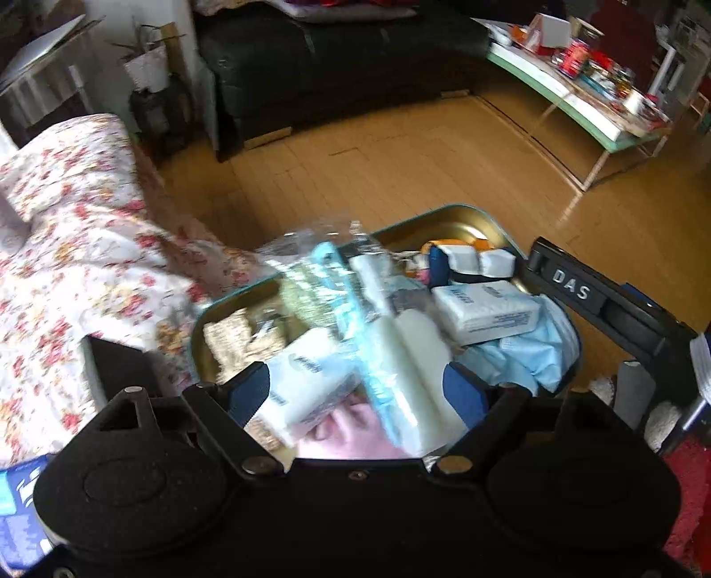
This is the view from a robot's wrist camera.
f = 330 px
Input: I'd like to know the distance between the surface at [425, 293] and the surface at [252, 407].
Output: 0.159m
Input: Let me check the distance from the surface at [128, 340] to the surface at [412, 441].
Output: 0.233m
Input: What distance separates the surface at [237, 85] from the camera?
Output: 0.678m
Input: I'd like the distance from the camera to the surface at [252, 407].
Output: 0.114m
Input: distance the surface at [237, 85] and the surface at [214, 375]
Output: 0.761m
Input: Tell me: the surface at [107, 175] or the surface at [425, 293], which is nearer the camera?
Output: The surface at [425, 293]
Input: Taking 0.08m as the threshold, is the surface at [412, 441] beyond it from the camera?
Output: Yes
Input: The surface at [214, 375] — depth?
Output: 0.218m
